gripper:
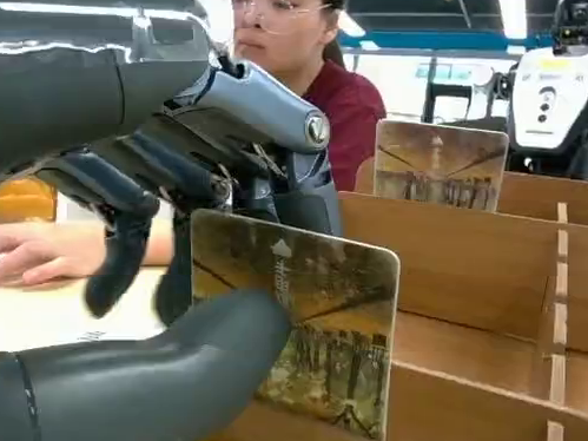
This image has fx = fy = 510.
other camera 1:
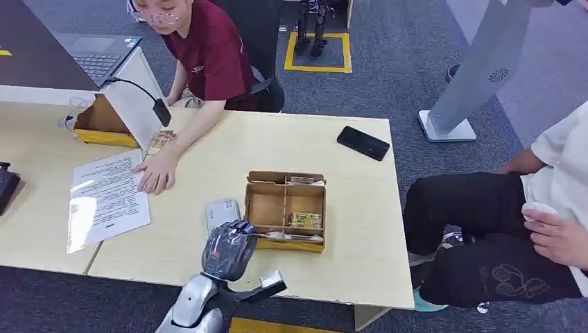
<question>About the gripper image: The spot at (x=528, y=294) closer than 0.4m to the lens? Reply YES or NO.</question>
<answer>YES</answer>
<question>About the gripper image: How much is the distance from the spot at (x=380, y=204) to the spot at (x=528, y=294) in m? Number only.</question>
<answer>0.068</answer>
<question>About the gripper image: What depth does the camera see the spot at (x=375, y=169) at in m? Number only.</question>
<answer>0.221</answer>
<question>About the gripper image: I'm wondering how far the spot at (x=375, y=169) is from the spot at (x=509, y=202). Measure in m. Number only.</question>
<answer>0.061</answer>
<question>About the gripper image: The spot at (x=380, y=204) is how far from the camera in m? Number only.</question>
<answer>0.216</answer>
